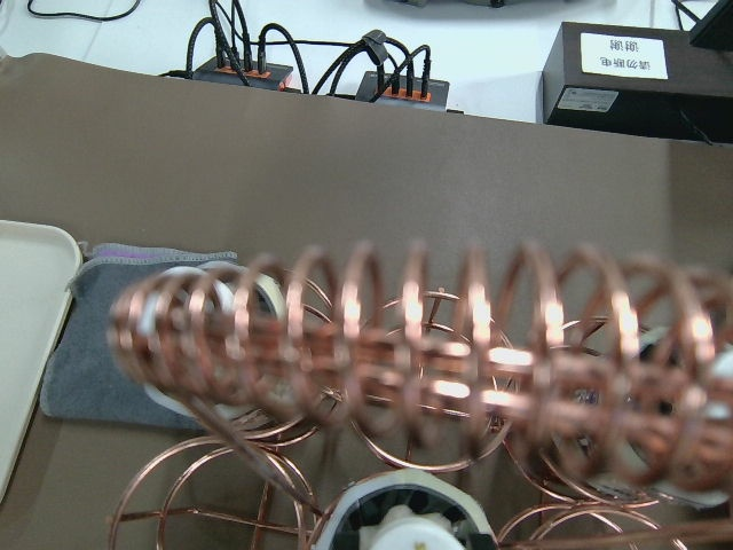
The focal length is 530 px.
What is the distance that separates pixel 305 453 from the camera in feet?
1.148

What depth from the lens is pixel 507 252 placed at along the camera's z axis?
0.400 metres

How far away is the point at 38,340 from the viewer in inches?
14.87

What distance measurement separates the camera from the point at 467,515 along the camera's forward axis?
0.604 feet

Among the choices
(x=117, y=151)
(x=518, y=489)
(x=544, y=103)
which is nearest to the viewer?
(x=518, y=489)

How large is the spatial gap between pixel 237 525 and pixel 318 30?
0.528 metres

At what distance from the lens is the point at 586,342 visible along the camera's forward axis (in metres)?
0.376

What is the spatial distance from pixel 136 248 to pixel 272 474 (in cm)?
19.3

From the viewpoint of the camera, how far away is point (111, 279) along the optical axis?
38.0cm

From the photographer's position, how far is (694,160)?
0.426 metres

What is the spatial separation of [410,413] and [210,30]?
590 millimetres

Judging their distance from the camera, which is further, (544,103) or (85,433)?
(544,103)

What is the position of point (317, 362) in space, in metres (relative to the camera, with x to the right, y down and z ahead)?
(-0.018, 0.032, 0.193)

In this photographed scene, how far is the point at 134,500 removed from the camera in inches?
13.42

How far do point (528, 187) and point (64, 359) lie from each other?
36.1cm

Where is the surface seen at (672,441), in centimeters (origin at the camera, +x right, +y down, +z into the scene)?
(9.3, 5.1, 16.1)

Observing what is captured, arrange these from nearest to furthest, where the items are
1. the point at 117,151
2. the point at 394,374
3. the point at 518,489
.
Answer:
the point at 394,374 < the point at 518,489 < the point at 117,151

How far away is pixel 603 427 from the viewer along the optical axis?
6.57 inches

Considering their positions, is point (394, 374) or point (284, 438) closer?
point (394, 374)

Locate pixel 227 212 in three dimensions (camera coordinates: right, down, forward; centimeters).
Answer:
(-11.0, -4.8, 41.6)

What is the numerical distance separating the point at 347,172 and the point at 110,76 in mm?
233

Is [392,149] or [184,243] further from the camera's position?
[392,149]

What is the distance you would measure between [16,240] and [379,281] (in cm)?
28.2
